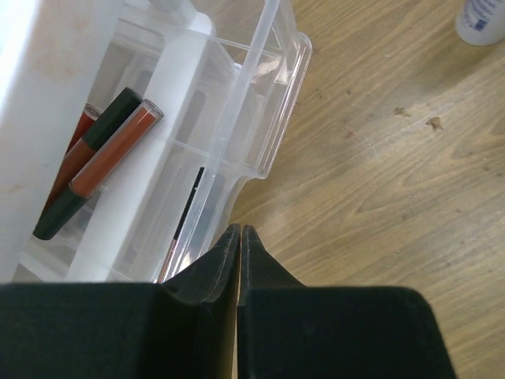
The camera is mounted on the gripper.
Prompt: Suppose a sound pulse were emitted from the camera. Which would it hit later, the white bottle at (x=481, y=19) or the black cap at (x=127, y=102)?
Response: the white bottle

Prompt: From this camera angle, which side of the black cap at (x=127, y=102) should you search to find the white bottle at (x=481, y=19): right or left?
Response: right

Prompt: Which vertical edge of the picture, right or left, is furthest from the black cap at (x=127, y=102)?
Response: right

